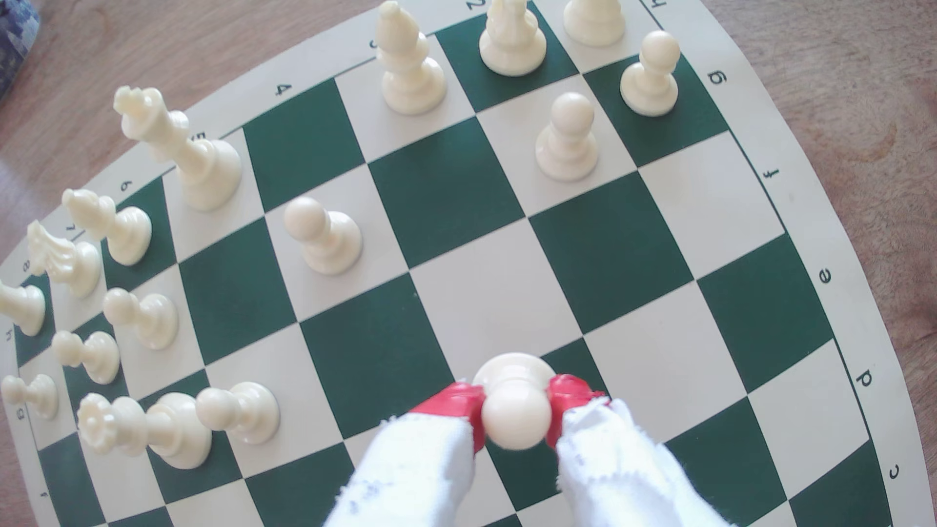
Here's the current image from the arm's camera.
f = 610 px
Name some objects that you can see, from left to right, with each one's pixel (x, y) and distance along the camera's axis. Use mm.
- white chess knight: [209, 172], 174 mm
- green and white chessboard: [638, 216], 175 mm

